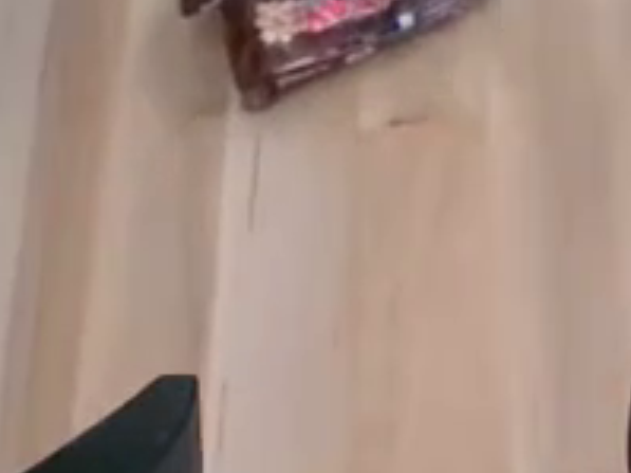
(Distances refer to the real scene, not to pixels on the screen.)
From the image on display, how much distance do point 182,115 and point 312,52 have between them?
0.055 m

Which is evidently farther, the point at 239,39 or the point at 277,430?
the point at 239,39

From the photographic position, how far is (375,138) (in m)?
0.343

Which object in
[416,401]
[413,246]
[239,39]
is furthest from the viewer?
[239,39]

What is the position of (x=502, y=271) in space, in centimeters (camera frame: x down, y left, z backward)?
(1.0, -5.6, -30.9)

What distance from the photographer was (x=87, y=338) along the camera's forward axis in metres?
0.335

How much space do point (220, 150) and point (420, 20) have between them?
0.264 feet

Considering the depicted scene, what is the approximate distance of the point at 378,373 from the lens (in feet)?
0.997

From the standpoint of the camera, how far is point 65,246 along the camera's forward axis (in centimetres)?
35.4

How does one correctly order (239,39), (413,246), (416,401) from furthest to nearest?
(239,39), (413,246), (416,401)

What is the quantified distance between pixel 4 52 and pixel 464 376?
225 mm

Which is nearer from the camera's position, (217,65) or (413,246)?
(413,246)

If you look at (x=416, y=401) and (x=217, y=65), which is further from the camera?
(x=217, y=65)

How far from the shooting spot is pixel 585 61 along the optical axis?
0.336 meters

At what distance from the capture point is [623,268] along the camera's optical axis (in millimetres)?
299

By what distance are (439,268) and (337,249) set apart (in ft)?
0.110

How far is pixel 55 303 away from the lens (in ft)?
1.127

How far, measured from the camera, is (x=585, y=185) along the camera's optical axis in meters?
0.315

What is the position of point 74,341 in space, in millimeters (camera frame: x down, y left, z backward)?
(34, 77, -335)

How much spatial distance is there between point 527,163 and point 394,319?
6.5 cm

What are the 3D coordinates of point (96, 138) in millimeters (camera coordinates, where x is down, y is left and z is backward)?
(-35, 78, -373)

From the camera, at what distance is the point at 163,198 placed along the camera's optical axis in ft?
1.159
